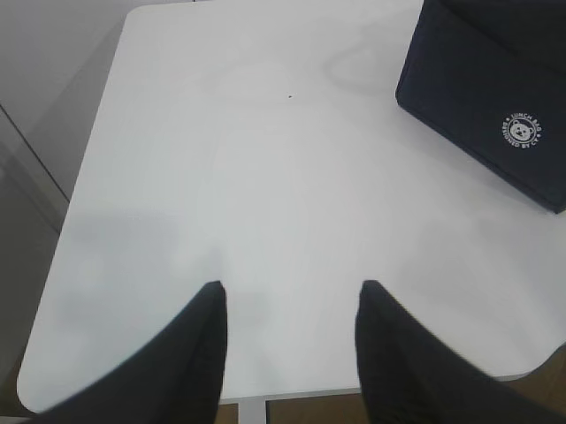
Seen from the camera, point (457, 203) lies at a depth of 38 cm.
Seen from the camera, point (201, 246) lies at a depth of 37 cm.
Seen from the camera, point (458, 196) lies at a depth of 39 cm.
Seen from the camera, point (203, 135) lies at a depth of 46 cm.
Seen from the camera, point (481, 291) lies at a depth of 33 cm.
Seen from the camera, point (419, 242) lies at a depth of 36 cm.
